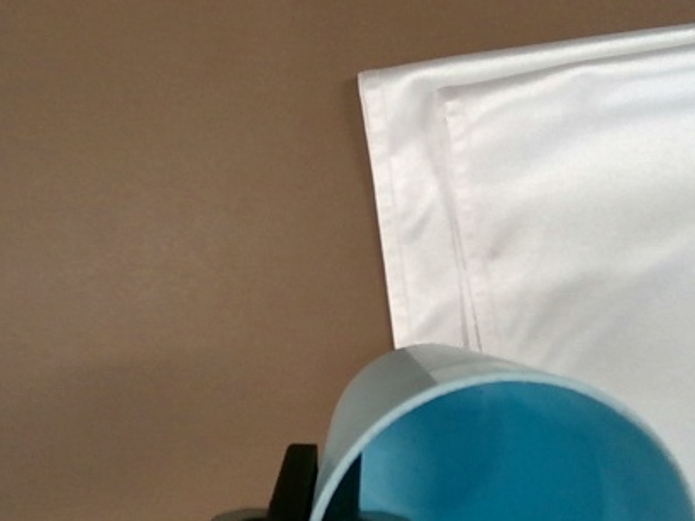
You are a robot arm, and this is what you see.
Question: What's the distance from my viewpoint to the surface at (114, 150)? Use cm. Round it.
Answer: 38 cm

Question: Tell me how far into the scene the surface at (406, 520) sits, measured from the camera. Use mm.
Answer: 135 mm

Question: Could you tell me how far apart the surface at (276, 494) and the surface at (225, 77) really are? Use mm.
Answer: 288 mm

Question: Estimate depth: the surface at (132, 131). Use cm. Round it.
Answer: 38 cm

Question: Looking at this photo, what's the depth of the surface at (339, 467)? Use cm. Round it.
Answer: 13 cm

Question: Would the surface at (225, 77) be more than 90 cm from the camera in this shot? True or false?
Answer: false

